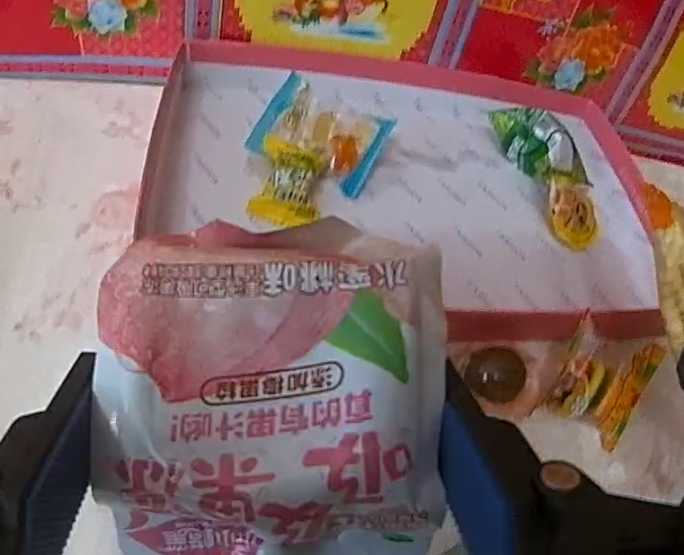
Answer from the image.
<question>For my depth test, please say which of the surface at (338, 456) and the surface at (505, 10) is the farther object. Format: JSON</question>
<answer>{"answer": "surface at (505, 10)"}</answer>
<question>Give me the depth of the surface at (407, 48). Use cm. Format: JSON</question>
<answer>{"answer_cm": 30.9}</answer>
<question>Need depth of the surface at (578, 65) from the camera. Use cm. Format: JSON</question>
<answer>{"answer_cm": 32.5}</answer>
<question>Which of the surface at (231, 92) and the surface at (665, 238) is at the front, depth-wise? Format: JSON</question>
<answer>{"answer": "surface at (665, 238)"}</answer>
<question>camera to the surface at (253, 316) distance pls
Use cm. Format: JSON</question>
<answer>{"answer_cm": 10.3}</answer>
